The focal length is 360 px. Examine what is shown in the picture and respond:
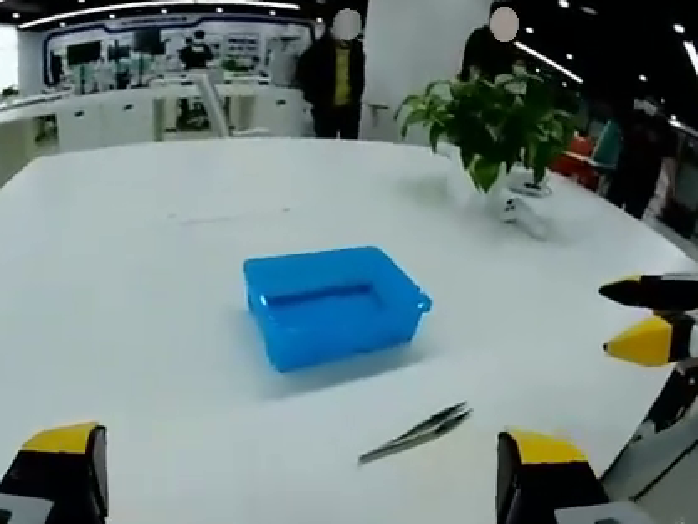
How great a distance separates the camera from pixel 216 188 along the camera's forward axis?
0.654m

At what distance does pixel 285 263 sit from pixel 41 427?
30.2 centimetres

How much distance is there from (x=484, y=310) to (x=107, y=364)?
45.0 centimetres

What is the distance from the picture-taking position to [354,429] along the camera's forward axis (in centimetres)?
27.2

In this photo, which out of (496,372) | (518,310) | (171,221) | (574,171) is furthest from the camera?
(574,171)

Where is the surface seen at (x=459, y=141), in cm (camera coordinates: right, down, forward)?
(24.5, -25.9, 71.2)

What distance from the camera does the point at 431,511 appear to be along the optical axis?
214 millimetres

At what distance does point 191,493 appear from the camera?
193mm

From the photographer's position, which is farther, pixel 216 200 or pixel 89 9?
pixel 89 9

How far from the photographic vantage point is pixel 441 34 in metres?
2.818

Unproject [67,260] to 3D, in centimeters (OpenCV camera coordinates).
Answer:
(-38.9, -0.2, 37.8)

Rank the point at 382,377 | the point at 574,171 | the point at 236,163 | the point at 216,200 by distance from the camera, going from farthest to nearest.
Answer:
the point at 574,171
the point at 236,163
the point at 216,200
the point at 382,377

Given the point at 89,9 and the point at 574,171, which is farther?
the point at 89,9

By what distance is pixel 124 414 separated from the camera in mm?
230

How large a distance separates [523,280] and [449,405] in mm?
320

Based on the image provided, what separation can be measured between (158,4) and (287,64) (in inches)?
115.96

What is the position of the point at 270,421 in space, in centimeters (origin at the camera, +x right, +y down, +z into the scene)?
(-6.2, 13.1, 26.4)

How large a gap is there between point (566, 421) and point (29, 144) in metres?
4.100

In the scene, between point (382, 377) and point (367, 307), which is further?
point (367, 307)

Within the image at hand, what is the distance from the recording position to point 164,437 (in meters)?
0.225

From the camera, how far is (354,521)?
0.201 m

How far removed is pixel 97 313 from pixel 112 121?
2.415 m

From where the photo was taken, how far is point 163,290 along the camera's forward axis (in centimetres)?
37.3
